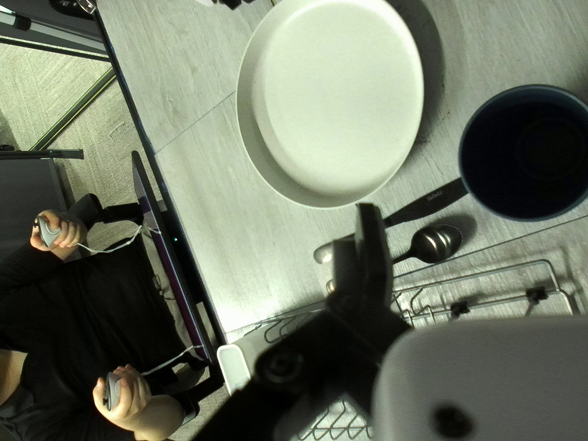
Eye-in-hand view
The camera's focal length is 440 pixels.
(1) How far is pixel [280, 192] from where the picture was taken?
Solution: About 55.3 centimetres.
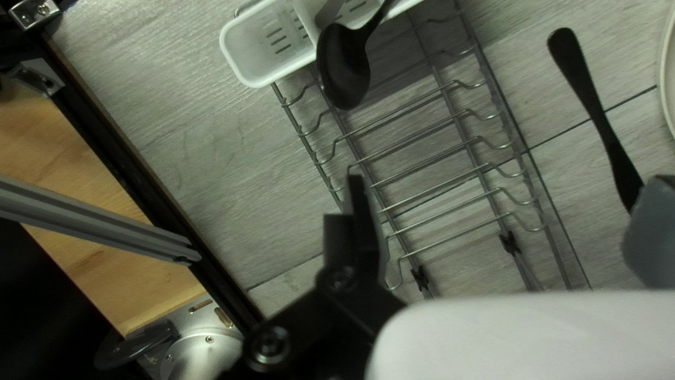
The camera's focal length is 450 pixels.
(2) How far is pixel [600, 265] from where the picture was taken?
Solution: About 45.7 centimetres.
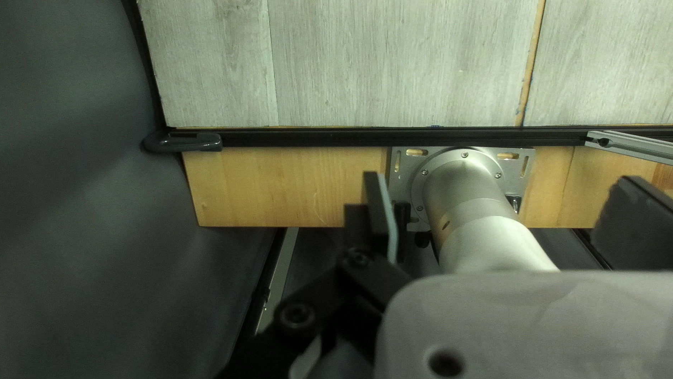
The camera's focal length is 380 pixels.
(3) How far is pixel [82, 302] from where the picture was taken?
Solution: About 36.4 centimetres.
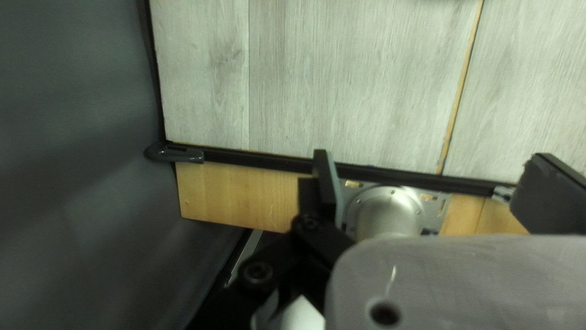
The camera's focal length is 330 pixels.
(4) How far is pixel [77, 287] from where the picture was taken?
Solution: About 42.1 centimetres.
